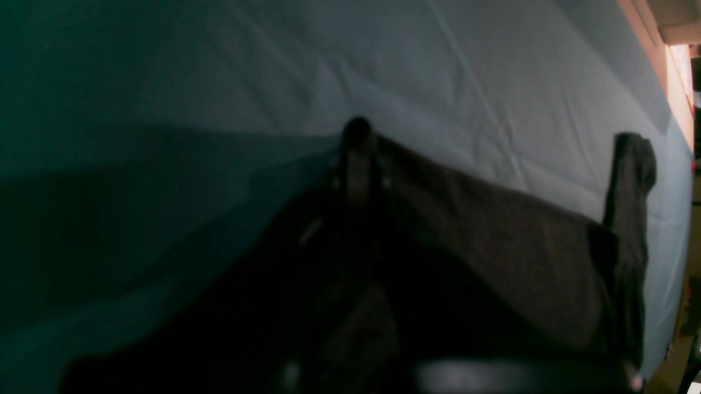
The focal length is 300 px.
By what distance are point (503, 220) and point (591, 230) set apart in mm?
172

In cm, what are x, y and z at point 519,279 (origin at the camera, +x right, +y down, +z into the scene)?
(13.3, 6.5, 24.2)

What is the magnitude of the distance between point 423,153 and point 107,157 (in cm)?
14.9

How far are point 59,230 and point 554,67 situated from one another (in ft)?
1.158

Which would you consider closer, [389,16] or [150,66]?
[150,66]

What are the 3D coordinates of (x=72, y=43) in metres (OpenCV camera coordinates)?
(-0.087, -0.048, 0.089)

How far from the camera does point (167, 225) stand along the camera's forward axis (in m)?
0.106

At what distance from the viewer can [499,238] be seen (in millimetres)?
233

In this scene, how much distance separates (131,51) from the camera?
0.322 ft

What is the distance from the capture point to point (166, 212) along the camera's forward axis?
106 mm

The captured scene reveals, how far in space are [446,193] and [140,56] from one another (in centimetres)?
16.8

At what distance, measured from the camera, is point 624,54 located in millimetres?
387

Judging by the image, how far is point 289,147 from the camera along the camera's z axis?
132mm

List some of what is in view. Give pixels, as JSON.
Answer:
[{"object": "shirt", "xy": [630, 180]}]

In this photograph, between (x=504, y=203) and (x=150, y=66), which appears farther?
(x=504, y=203)

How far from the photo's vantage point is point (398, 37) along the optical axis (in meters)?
0.165

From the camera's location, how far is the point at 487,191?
0.723 ft

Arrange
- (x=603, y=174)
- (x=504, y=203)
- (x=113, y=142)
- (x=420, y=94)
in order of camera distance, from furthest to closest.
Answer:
(x=603, y=174)
(x=504, y=203)
(x=420, y=94)
(x=113, y=142)
